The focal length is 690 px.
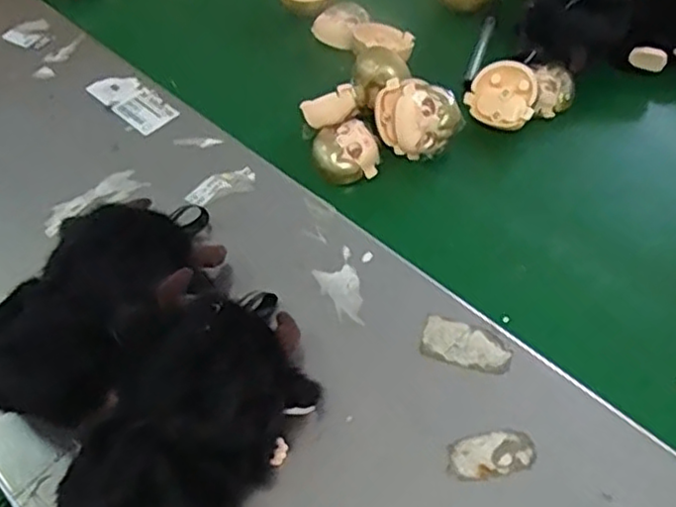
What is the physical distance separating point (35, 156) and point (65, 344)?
8.12 inches

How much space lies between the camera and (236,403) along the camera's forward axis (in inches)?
12.71

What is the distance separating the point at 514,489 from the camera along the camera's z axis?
12.84 inches

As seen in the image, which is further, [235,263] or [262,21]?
[262,21]

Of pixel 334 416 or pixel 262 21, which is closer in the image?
pixel 334 416

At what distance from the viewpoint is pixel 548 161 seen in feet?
1.613

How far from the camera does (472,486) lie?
329 mm

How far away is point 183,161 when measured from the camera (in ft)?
1.542

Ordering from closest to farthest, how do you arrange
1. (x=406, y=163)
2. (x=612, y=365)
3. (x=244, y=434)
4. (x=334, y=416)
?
1. (x=244, y=434)
2. (x=334, y=416)
3. (x=612, y=365)
4. (x=406, y=163)

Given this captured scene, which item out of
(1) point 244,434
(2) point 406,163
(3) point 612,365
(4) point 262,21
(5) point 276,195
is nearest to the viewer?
(1) point 244,434

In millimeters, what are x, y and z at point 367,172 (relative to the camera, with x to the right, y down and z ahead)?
(21, -57, 484)

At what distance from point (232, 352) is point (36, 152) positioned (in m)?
0.260

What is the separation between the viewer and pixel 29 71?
21.16 inches

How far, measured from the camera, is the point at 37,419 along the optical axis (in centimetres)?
33.9

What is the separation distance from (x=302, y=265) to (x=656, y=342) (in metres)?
0.209

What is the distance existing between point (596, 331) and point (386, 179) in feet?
0.570

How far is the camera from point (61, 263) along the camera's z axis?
365 mm

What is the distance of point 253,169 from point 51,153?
0.150 metres

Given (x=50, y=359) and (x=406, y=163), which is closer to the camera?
(x=50, y=359)

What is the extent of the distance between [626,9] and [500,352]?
301 mm

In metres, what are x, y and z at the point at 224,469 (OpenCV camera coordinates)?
(-0.052, 0.099, 0.314)

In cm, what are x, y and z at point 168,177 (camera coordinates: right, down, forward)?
(-11.3, -5.1, 46.0)

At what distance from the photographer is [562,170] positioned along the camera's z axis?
48.5 centimetres
